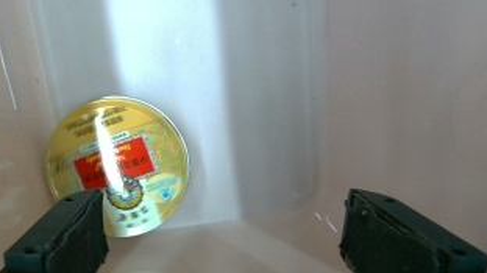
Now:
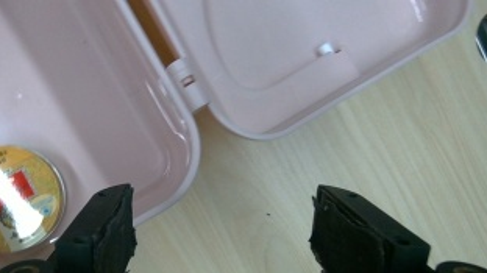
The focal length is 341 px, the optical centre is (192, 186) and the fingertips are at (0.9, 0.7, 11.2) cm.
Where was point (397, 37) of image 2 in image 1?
out of view
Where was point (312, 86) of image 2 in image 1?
out of view
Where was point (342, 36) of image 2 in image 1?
out of view
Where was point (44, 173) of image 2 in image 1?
[170, 146]
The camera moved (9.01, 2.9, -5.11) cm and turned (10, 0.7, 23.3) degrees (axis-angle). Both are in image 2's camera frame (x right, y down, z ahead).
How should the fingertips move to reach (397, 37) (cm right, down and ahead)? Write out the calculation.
In image 1: out of view, so can't triangulate
Depth ≈ 18.0 cm
Right of the camera ≈ 10.9 cm
Down from the camera ≈ -8.0 cm
From the fingertips = (right, down, depth) − fingertips = (10.9, -8.0, 18.0) − (0.9, 0.7, 11.2) = (10.0, -8.7, 6.8) cm
Between the fingers? no
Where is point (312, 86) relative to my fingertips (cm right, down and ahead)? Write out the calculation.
In image 1: out of view, so can't triangulate
Depth ≈ 16.2 cm
Right of the camera = (x − centre x) × depth ÷ focal length = (312 − 192) × 16.2 ÷ 341 = 5.7 cm
Down from the camera = (y − centre y) × depth ÷ focal length = (86 − 186) × 16.2 ÷ 341 = -4.8 cm
From the fingertips = (right, down, depth) − fingertips = (5.7, -4.8, 16.2) − (0.9, 0.7, 11.2) = (4.8, -5.5, 5.0) cm
Between the fingers? no
